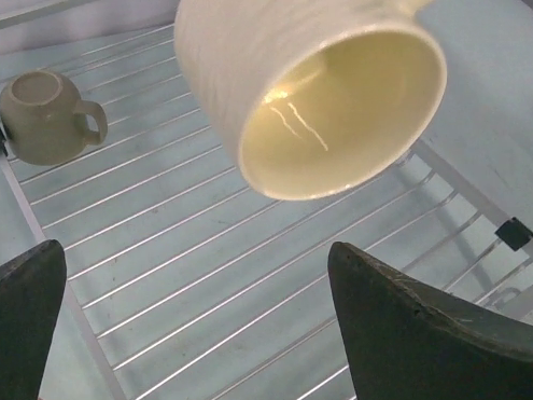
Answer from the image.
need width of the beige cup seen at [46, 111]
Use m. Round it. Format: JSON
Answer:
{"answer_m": 0.07}
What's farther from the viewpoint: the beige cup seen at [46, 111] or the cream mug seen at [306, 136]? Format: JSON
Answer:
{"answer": "beige cup"}
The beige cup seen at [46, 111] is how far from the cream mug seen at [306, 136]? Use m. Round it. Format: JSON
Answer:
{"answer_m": 0.21}
